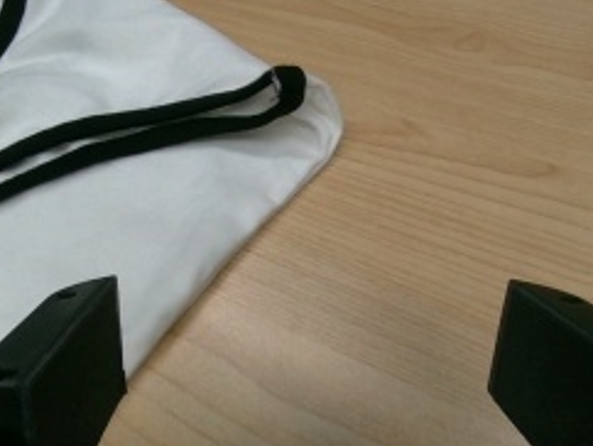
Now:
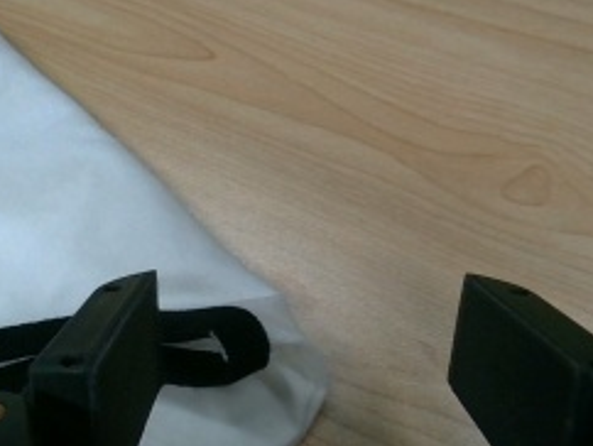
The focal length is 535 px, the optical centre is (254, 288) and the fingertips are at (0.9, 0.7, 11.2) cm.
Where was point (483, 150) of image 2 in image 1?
[440, 26]
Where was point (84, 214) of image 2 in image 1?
[174, 56]
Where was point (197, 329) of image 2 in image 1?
[256, 85]
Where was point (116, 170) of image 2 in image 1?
[196, 27]
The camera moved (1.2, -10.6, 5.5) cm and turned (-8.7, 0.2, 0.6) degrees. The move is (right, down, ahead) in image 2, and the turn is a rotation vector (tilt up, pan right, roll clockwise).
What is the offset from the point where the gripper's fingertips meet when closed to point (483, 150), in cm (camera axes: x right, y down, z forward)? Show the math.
Match in image 1: (440, 26)
Lens distortion: small
With the camera's turn undone = (440, 26) rotated by (8.7, -0.2, -0.6) degrees = (452, -85)
Disparity in y = -85 - 150 = -235 px
Pixels from centre = -85 - 288 = -373 px
Depth = (focal length * move down - pixels from centre * move ahead) / disparity = (535 * (-10.6) - (-373) * 5.5) / (-235) = (-5671 - (-2051.5)) / (-235) = -3619.5 / (-235) = 15.4 cm
Right of the camera = (x - centre x) * depth / focal length = (483 - 254) * 15.4 / 535 = 6.6 cm
Down from the camera = (y - centre y) * depth / focal length = (150 - 288) * 15.4 / 535 = -4.0 cm
From the fingertips = (right, down, depth) - fingertips = (6.6, -4.0, 15.4) - (0.9, 0.7, 11.2) = (5.7, -4.7, 4.2) cm
Between the fingers? no
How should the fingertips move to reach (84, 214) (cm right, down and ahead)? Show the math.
Match in image 1: (174, 56)
Lens distortion: small
With the camera's turn undone = (174, 56) rotated by (8.7, -0.2, -0.6) degrees = (162, -47)
Disparity in y = -47 - 214 = -261 px
Pixels from centre = -47 - 288 = -335 px
Depth = (focal length * move down - pixels from centre * move ahead) / disparity = (535 * (-10.6) - (-335) * 5.5) / (-261) = (-5671 - (-1842.5)) / (-261) = -3828.5 / (-261) = 14.7 cm
Right of the camera = (x - centre x) * depth / focal length = (84 - 254) * 14.7 / 535 = -4.7 cm
Down from the camera = (y - centre y) * depth / focal length = (214 - 288) * 14.7 / 535 = -2.0 cm
From the fingertips = (right, down, depth) - fingertips = (-4.7, -2.0, 14.7) - (0.9, 0.7, 11.2) = (-5.6, -2.7, 3.5) cm
Between the fingers? no
